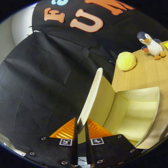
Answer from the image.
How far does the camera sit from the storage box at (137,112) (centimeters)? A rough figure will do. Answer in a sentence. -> The depth is 30 cm.
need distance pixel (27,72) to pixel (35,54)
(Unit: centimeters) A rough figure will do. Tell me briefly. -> Around 25 cm, point to point.
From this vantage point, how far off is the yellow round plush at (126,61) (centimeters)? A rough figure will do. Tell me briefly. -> Estimated at 45 cm.
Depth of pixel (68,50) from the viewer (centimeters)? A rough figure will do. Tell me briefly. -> About 83 cm from the camera.
